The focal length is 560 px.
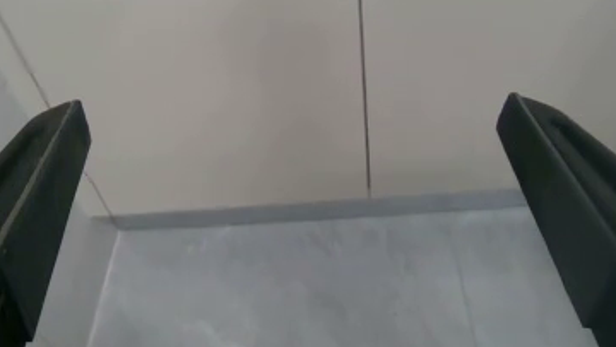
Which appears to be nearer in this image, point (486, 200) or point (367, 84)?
point (367, 84)

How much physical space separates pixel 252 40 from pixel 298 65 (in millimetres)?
65

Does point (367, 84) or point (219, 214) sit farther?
point (219, 214)

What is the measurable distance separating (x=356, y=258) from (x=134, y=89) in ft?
1.433

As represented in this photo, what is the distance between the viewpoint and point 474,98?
698mm

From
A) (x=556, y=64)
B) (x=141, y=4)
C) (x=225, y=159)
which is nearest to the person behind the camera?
(x=141, y=4)

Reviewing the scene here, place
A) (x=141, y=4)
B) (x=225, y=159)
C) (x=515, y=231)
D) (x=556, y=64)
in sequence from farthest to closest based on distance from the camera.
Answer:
(x=515, y=231), (x=225, y=159), (x=556, y=64), (x=141, y=4)

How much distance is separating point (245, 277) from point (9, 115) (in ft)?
1.408

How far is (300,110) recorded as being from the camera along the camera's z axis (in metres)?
0.699

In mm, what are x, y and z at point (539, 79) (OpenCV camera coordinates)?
(275, -114, 679)

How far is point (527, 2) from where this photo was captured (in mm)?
600

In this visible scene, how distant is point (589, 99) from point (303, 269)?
1.526 ft

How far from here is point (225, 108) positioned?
2.274 feet

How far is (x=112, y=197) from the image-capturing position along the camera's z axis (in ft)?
2.651

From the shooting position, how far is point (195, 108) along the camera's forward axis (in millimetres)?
690

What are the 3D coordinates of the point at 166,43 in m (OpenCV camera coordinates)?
(-0.165, -0.150, 0.615)

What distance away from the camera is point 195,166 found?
76.7 cm

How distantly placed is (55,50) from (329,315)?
1.734 ft

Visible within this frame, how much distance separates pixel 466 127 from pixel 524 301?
0.898 feet

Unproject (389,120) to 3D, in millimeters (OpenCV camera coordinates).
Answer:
(102, -69, 721)

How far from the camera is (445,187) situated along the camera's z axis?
821mm

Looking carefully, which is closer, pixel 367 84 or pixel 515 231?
pixel 367 84

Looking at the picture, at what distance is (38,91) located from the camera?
0.656 m
